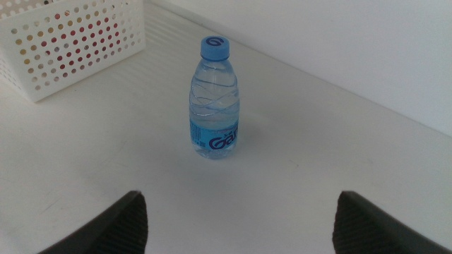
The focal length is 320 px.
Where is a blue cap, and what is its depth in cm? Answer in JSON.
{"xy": [214, 43], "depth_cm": 34.2}
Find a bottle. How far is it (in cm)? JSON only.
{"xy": [214, 91], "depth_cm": 36.5}
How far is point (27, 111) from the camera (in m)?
0.495
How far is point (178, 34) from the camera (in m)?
0.687
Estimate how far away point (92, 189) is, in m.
0.401
